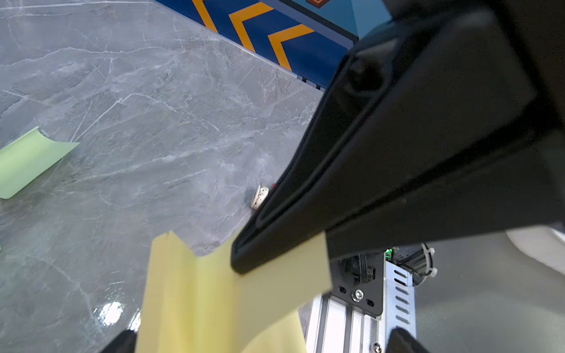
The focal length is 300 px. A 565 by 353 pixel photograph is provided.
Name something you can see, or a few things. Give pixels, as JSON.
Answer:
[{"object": "block", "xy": [218, 352]}]

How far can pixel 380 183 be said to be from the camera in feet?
0.23

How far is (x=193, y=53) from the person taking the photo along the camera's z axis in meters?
0.47

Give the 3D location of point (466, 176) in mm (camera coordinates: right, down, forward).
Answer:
(38, 0, 65)

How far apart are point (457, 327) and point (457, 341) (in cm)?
1.8

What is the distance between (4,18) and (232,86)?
0.994 feet

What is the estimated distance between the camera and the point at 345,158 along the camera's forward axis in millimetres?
68

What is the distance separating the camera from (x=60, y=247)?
25.7cm

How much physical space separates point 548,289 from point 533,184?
568mm

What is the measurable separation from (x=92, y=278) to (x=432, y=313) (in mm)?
376

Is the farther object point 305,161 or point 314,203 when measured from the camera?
point 305,161

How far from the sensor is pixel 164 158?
1.137 feet

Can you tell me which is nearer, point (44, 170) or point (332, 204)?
point (332, 204)

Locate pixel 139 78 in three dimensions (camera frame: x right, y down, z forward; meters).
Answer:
(-0.196, -0.125, 0.398)

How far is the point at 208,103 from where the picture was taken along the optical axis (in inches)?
16.63

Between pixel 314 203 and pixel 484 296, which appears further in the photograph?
pixel 484 296

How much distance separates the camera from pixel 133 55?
1.368ft

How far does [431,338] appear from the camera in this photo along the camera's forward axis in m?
0.36
